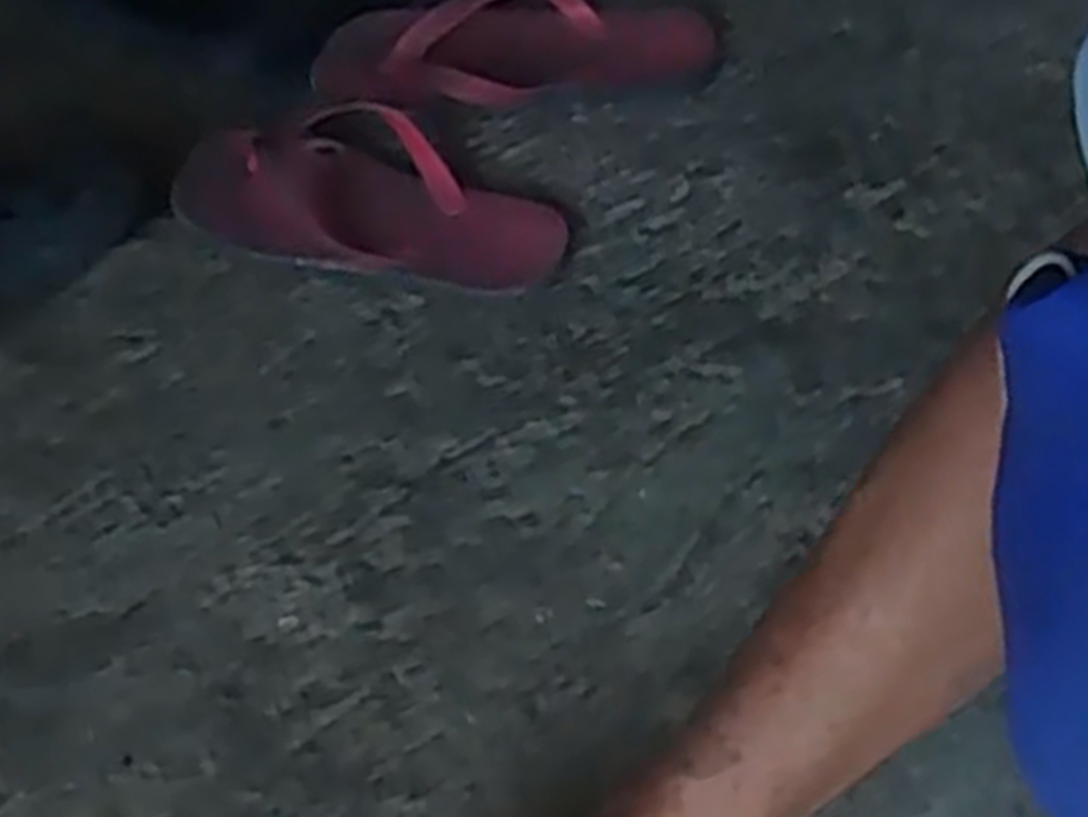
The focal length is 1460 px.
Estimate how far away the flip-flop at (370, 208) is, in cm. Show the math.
Edge pixels: (176, 174), (569, 233)
Physical size ~ 22.2 cm
Size in pixels = sqrt((569 - 176)**2 + (233 - 174)**2) = 397 px
Depth = focal length * physical size / size in pixels = 1460 * 22.2 / 397 = 81.6 cm
